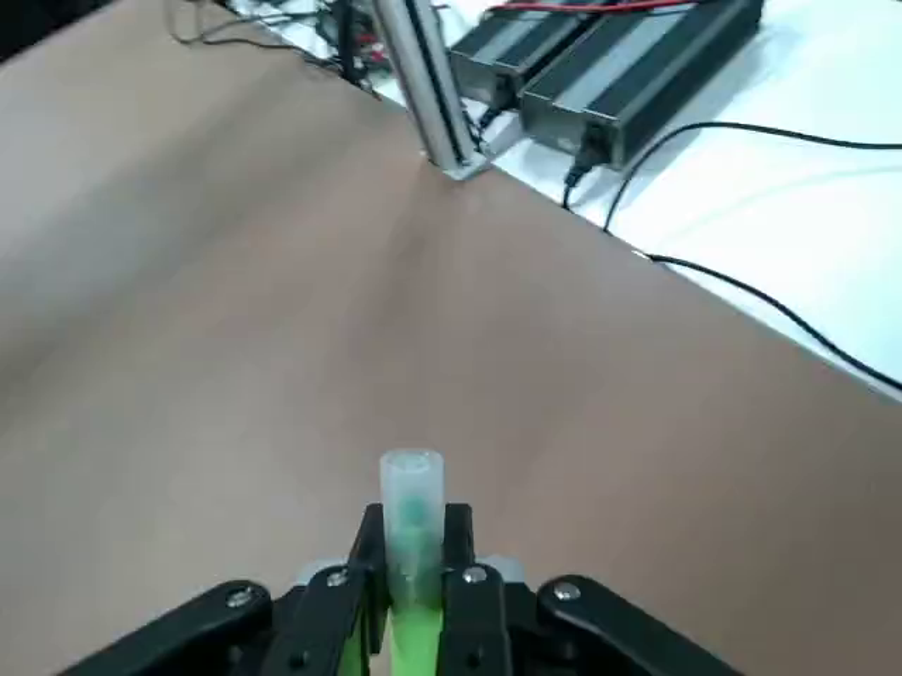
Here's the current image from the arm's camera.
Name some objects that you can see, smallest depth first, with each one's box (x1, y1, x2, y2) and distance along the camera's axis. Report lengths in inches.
- silver aluminum post: [373, 0, 475, 179], 17.7 in
- black power supply: [520, 0, 764, 173], 19.0 in
- black power supply: [450, 0, 617, 113], 22.4 in

